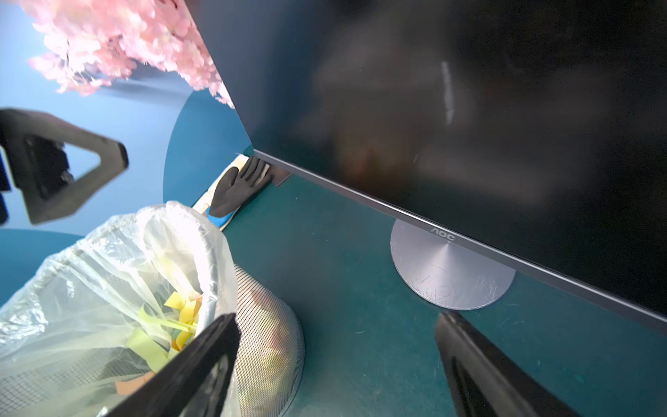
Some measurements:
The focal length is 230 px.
Find the distance between the surface at <524, 163> and the camera. Give it in cm. A rough figure will do.
Answer:
About 16 cm
Is it the surface at <273, 353> or the surface at <523, 27> that's closer to the camera?
Answer:
The surface at <523, 27>
Is it more than 10 cm from the camera to the surface at <270, 317>?
Answer:
Yes
How far is the surface at <407, 216> from where the picture was taken in cm? A rough figure will do.
Answer:
About 26 cm
Tell which is farther away: the surface at <335, 262> or the surface at <473, 272>.
Answer:
The surface at <335, 262>
